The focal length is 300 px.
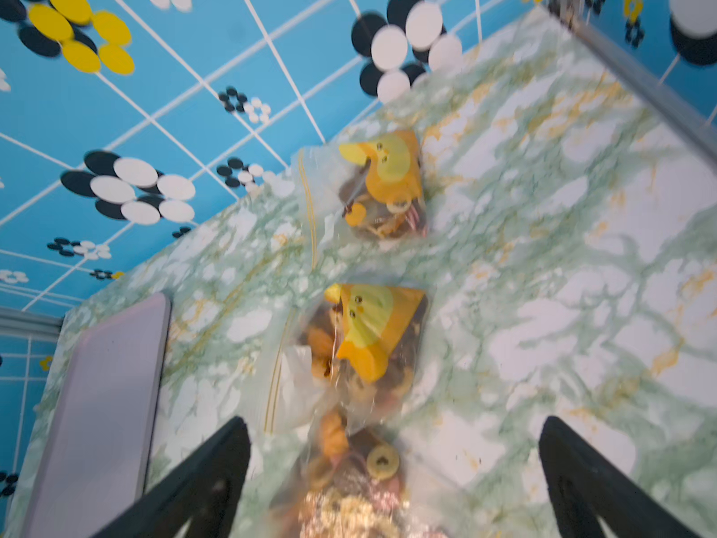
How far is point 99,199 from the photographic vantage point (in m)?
0.553

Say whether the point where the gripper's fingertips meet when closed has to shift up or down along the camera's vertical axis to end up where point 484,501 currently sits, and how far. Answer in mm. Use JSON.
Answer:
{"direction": "down", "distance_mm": 131}

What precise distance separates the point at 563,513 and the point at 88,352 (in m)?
0.783

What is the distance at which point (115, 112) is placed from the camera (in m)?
0.452

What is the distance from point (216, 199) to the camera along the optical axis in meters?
0.592

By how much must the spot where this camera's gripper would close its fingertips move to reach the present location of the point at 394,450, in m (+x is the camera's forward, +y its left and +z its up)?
(0.194, -0.026, -0.114)

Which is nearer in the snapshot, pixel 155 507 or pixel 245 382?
pixel 155 507

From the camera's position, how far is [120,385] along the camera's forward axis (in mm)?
527

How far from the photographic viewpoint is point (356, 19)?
418mm

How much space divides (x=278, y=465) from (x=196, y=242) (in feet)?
1.332

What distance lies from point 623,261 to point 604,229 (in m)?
0.033

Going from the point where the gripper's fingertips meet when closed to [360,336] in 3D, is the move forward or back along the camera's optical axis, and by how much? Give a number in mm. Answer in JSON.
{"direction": "forward", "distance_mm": 190}

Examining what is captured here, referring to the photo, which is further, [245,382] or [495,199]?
[245,382]

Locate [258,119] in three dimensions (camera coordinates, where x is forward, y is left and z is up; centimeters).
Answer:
(49.9, 15.9, 22.8)

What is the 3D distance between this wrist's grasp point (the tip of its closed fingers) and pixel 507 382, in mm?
215

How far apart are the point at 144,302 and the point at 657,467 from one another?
723mm

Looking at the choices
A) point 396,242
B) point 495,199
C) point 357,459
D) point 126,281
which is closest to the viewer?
point 357,459

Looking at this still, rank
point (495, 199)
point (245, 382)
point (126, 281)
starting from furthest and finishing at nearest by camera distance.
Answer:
1. point (126, 281)
2. point (245, 382)
3. point (495, 199)

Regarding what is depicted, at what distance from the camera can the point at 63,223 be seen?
0.578 metres

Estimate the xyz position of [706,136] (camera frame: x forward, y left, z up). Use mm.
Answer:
(261, -343, 123)

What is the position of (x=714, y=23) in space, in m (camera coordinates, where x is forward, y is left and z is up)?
(0.250, -0.341, 0.221)

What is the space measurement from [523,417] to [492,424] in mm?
26

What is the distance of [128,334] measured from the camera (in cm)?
57.6

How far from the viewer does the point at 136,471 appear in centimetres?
44.3

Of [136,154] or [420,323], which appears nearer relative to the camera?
[420,323]

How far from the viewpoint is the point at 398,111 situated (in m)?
0.457

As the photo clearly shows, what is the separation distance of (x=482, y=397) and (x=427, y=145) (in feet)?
0.985
